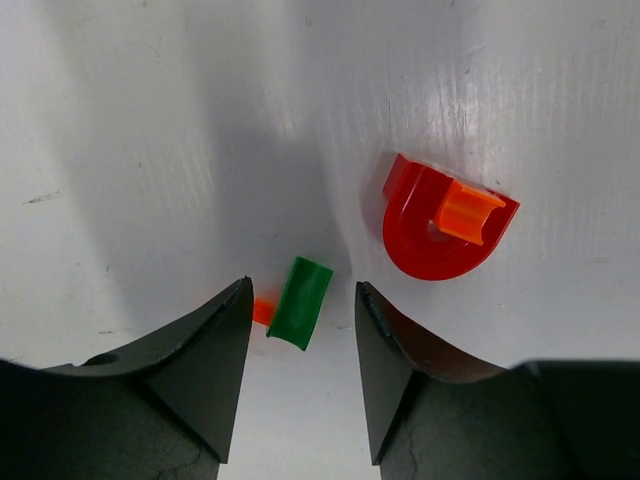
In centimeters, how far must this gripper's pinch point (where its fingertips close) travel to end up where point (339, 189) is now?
4.1

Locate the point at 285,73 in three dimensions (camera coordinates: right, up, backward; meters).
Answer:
(-0.012, 0.059, -0.137)

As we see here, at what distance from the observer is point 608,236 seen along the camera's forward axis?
0.156 meters

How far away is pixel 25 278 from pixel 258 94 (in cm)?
12.8

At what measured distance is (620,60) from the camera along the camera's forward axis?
0.437 feet

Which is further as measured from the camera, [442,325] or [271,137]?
[442,325]

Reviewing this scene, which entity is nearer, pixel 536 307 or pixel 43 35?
pixel 43 35

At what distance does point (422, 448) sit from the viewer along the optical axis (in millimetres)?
64

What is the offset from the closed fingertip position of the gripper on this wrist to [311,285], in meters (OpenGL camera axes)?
(0.003, 0.001, -0.006)

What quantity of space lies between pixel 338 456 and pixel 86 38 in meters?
0.213

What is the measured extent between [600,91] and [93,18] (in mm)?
178

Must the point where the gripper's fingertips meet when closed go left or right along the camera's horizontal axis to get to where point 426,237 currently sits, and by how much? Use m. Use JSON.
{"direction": "right", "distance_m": 0.045}

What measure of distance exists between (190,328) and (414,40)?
116 mm

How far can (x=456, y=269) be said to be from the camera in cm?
15.0

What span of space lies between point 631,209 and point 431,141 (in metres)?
0.085

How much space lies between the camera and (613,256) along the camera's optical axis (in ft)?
0.521

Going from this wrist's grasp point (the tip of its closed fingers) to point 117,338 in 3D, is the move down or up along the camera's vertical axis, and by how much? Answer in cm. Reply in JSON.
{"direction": "down", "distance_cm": 2.6}

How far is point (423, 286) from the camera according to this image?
16.5cm

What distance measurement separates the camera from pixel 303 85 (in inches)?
5.43

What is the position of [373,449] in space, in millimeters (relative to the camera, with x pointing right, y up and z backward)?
(15, -57, -108)

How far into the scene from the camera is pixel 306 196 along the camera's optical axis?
152 mm

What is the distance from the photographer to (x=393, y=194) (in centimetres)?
13.7

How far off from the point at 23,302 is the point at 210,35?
0.141m

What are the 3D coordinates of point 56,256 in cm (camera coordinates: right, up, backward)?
(-11.0, -0.6, -16.3)
